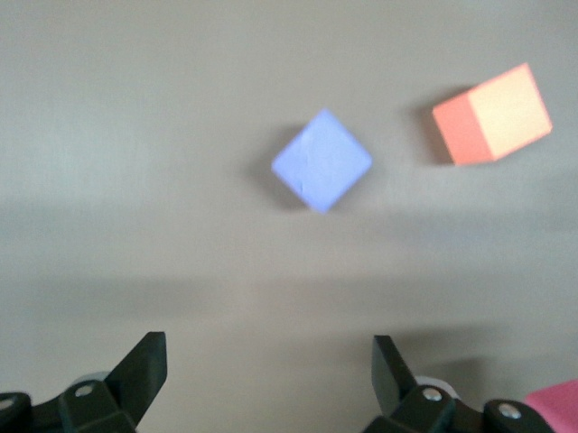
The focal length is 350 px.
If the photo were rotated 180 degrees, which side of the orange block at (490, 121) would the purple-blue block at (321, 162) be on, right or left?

right

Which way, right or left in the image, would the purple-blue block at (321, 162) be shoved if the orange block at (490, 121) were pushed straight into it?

left

